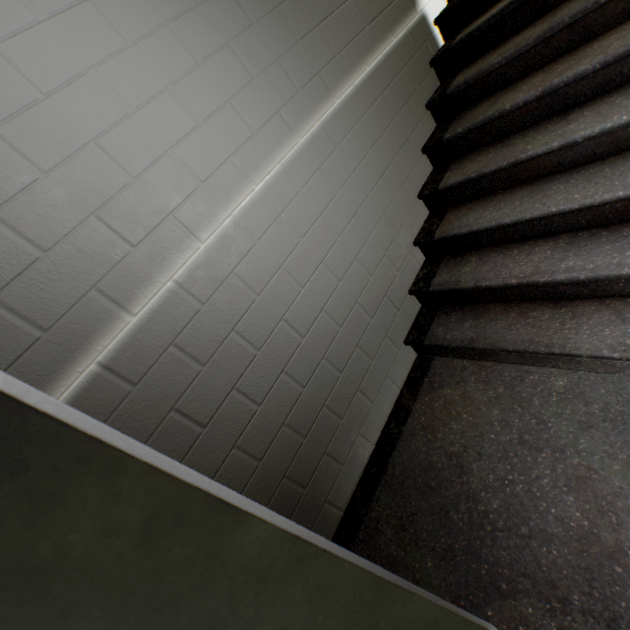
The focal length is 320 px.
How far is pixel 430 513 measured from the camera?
150cm

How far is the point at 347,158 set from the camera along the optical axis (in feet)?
6.07

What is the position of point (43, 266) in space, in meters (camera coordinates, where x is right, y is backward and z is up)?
(-0.89, -1.04, 0.16)

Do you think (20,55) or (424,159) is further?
(424,159)

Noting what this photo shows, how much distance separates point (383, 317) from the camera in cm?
201

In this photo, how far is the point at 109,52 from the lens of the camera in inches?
45.5

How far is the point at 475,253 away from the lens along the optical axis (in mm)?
1965

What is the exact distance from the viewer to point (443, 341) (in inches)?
75.0

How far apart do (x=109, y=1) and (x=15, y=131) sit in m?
0.62

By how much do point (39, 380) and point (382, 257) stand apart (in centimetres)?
175

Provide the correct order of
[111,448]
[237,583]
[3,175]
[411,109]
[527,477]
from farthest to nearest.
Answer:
[411,109], [527,477], [3,175], [237,583], [111,448]

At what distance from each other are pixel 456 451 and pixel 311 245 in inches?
51.3

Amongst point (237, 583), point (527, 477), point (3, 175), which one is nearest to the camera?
point (237, 583)

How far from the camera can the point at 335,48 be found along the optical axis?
1803 millimetres

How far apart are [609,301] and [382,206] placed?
4.12 ft

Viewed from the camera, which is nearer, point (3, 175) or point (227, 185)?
point (3, 175)

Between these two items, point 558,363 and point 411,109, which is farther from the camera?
point 411,109

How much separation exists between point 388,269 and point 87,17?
176cm

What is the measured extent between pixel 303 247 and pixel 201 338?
27.4 inches

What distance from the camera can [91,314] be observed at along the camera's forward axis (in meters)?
1.11

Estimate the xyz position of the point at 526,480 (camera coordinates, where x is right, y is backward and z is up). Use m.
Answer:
(0.90, -1.35, -0.71)

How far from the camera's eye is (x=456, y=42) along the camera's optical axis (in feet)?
7.13

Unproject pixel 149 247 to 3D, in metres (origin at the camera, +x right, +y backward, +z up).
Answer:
(-0.64, -1.22, 0.26)
